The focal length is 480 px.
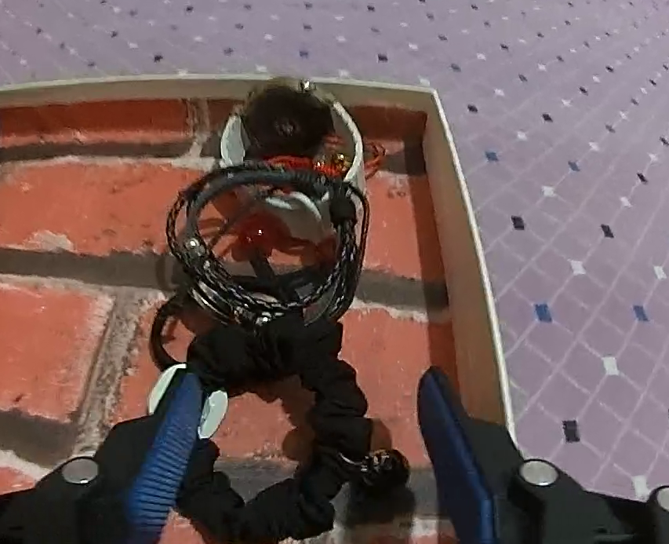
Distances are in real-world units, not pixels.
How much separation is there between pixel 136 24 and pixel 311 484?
1.275 ft

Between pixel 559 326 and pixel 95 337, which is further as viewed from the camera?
pixel 559 326

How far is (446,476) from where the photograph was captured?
0.09 m

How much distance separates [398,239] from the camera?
201 millimetres

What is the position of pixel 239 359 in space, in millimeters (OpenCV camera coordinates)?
(-29, 27, 144)

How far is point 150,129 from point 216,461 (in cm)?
18.3

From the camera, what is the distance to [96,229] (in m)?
0.19

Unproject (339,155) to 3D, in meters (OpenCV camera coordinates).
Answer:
(0.002, -0.050, 0.206)

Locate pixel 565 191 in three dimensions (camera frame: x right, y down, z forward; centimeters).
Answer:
(12.4, -4.2, 23.6)

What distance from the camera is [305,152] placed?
8.59 inches

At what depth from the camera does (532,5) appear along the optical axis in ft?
1.46

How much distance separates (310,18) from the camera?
0.35 meters

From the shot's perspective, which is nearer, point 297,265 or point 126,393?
point 126,393

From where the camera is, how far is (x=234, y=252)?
19.1cm

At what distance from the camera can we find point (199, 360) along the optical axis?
0.14 metres

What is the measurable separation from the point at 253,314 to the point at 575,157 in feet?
0.71

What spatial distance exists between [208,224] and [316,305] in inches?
2.87

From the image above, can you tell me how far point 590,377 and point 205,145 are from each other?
208 millimetres

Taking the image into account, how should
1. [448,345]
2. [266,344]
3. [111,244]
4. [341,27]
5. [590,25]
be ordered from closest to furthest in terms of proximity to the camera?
1. [266,344]
2. [448,345]
3. [111,244]
4. [341,27]
5. [590,25]

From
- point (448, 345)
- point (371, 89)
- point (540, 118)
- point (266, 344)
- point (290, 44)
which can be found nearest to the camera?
point (266, 344)

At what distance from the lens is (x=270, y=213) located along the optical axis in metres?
0.18

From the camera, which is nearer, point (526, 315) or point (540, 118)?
point (526, 315)

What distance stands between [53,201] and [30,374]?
0.10m
